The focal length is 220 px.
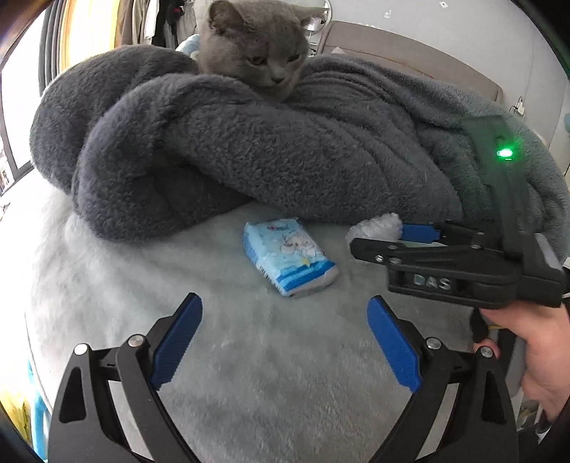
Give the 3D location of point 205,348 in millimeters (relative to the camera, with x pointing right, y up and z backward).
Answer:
(-47, -68, -113)

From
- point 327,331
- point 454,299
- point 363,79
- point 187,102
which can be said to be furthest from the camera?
point 363,79

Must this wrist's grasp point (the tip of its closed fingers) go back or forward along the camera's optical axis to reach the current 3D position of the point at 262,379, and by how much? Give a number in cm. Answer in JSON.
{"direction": "back", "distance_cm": 2.5}

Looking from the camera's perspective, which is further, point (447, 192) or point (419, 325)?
point (447, 192)

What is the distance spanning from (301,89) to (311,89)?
1.4 cm

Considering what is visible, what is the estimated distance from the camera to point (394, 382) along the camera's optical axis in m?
0.108

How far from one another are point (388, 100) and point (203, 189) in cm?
31.7

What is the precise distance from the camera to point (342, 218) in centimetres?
20.3

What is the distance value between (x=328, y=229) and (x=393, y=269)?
102 mm

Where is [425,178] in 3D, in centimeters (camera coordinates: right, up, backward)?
(16.6, 6.7, -20.9)

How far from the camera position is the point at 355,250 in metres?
0.158

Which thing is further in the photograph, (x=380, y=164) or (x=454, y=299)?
(x=380, y=164)

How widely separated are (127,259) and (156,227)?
40 mm

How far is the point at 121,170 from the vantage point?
0.353ft

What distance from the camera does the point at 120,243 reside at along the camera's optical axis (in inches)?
6.15

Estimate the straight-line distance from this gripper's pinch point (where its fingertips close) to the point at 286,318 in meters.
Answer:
0.022

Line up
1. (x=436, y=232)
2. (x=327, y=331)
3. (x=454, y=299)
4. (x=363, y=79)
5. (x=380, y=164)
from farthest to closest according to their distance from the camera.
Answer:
(x=363, y=79) → (x=380, y=164) → (x=436, y=232) → (x=327, y=331) → (x=454, y=299)

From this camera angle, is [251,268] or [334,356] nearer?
[334,356]

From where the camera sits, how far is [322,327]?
0.451ft

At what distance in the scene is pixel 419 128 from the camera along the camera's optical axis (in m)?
0.282

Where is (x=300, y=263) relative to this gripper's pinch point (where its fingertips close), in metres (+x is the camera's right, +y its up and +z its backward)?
(0.013, 0.015, -0.028)

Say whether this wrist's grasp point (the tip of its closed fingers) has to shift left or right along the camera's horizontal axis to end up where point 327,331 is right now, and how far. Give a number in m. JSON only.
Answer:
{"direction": "right", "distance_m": 0.030}

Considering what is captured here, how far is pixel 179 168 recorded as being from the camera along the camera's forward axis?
145 millimetres

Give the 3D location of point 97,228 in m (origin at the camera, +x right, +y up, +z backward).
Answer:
(-0.137, 0.005, -0.119)

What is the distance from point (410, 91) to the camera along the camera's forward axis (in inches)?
10.16

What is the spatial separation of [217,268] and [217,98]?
0.398 feet
